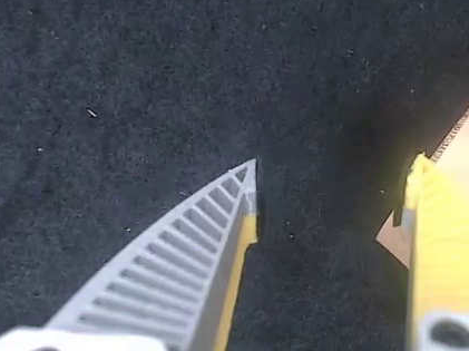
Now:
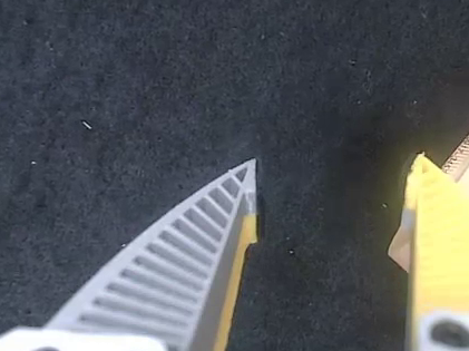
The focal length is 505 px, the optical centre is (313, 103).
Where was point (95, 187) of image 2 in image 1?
[100, 173]
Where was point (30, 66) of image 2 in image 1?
[36, 55]
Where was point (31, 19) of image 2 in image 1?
[36, 9]
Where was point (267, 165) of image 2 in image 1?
[268, 155]
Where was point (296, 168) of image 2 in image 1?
[296, 155]
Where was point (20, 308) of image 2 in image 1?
[28, 290]
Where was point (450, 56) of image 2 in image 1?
[447, 45]
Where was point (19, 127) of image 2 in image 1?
[26, 115]
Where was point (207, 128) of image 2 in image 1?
[209, 116]
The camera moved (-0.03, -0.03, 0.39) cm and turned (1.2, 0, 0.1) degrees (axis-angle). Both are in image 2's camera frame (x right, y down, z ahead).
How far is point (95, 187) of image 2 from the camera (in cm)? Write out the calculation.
In image 1: (100, 173)
Lens distortion: small
Without the rotation = (100, 173) rotated by (-1.2, 0, -0.1) degrees = (99, 184)
Parallax in x = 99 - 95 = 4 px, too small to triangulate
Estimated depth ≈ 16.6 cm
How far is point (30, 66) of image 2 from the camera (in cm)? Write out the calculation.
In image 1: (36, 55)
Lens distortion: small
Without the rotation = (36, 55) rotated by (-1.2, 0, -0.1) degrees = (36, 66)
Parallax in x = 36 - 30 = 6 px, too small to triangulate
Estimated depth ≈ 16.1 cm
